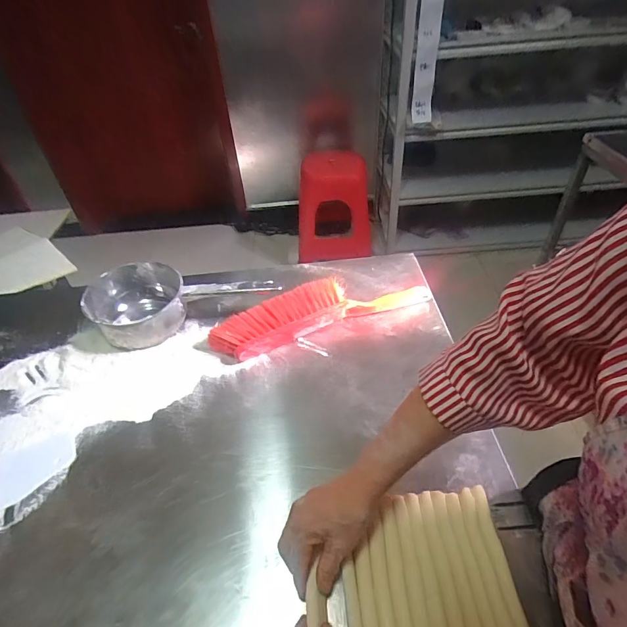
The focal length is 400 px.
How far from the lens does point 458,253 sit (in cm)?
235.8

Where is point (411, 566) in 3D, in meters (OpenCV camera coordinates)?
(0.106, 0.273, 0.432)

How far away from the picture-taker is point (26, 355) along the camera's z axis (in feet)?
2.41

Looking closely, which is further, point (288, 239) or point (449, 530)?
point (288, 239)

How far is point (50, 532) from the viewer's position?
1.635 feet

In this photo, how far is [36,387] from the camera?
0.67 m

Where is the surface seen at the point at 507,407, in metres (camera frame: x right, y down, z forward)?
(0.178, 0.086, 0.366)

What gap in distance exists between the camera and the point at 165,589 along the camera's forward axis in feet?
1.47

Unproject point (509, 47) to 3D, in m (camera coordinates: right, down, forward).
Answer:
(0.839, -1.137, 1.712)

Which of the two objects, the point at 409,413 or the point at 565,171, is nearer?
the point at 409,413

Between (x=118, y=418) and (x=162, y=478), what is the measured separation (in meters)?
0.14

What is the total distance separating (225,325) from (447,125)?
165.3 cm

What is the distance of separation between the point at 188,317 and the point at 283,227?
2022 mm

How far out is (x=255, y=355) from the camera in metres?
0.67

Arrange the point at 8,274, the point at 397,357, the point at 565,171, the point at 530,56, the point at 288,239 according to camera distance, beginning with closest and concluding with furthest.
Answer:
the point at 397,357, the point at 8,274, the point at 530,56, the point at 565,171, the point at 288,239

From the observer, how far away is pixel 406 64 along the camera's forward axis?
5.599 ft

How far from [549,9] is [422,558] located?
217.0 centimetres

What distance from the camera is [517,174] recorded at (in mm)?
2103

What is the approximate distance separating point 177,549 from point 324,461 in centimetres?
20.4

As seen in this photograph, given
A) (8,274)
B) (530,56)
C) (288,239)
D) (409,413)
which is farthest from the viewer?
(288,239)

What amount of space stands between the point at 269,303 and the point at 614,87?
210.8cm

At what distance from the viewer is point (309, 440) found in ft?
1.84

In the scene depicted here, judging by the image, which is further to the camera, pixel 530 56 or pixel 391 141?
pixel 391 141
